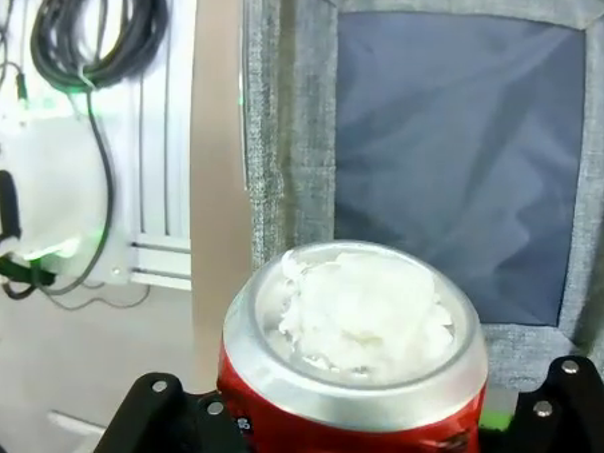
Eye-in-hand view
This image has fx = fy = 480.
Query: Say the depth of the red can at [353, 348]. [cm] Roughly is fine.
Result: 10 cm
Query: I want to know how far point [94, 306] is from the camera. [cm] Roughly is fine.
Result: 142 cm
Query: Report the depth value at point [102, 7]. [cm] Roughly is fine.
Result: 45 cm
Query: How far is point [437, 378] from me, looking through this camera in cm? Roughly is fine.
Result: 9 cm
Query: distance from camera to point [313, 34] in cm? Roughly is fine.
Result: 28 cm
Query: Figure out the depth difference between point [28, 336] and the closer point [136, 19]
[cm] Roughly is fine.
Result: 109 cm
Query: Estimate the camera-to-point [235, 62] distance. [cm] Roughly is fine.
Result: 32 cm
